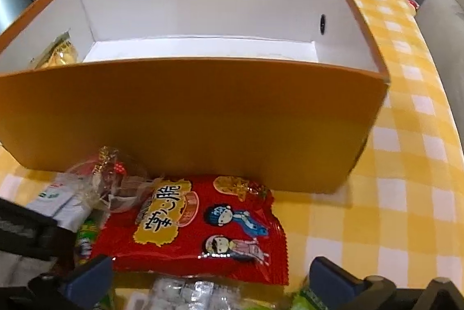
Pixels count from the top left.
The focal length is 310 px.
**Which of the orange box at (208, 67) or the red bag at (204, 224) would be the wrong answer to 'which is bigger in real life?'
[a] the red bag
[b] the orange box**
[a] the red bag

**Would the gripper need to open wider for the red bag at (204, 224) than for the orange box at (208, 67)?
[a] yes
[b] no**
[b] no

